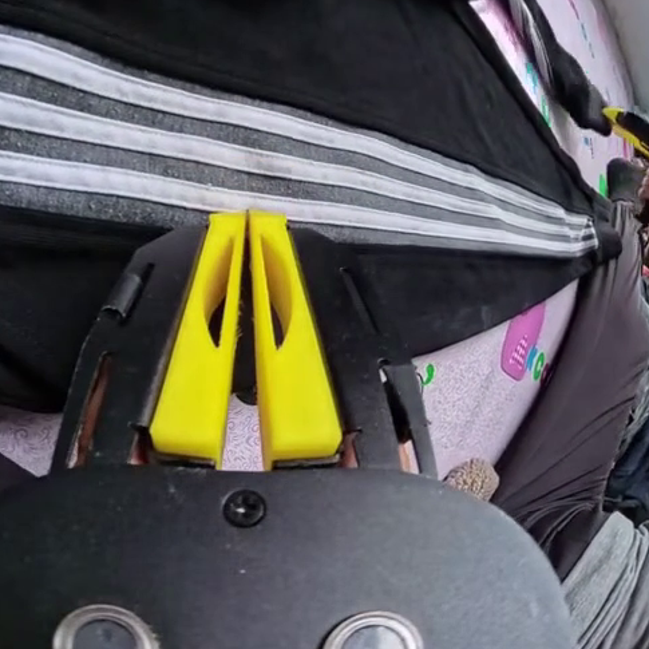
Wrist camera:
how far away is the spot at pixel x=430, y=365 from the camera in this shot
36.2 centimeters
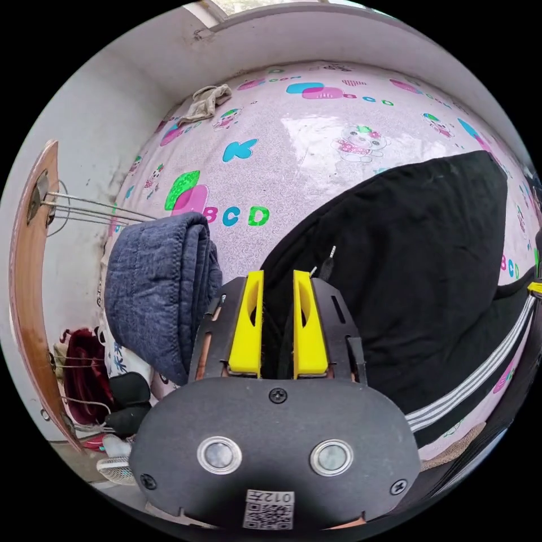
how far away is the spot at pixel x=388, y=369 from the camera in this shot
19.6 centimeters
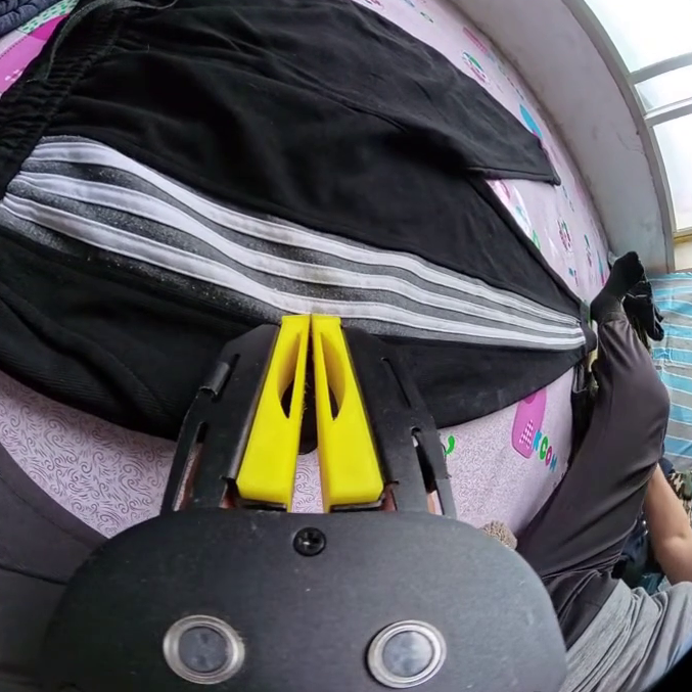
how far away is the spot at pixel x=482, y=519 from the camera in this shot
37.7 centimeters
